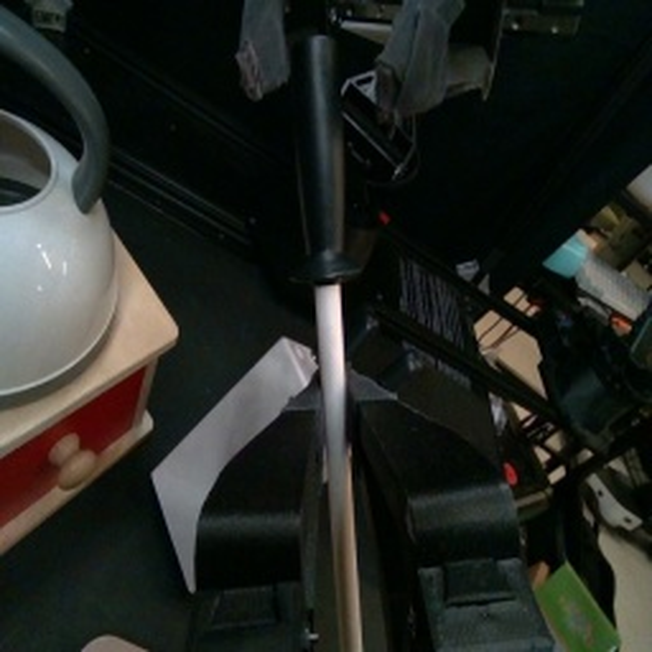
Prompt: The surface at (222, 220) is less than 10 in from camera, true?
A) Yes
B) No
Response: B)

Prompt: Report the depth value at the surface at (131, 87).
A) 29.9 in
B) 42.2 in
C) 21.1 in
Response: C)

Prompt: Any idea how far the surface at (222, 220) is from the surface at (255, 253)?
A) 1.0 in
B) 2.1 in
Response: B)

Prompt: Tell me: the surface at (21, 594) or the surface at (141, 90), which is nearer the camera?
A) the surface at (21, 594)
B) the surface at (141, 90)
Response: A)

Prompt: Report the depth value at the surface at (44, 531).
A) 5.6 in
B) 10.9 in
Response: B)

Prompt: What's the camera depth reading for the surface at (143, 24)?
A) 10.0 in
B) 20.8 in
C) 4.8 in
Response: B)

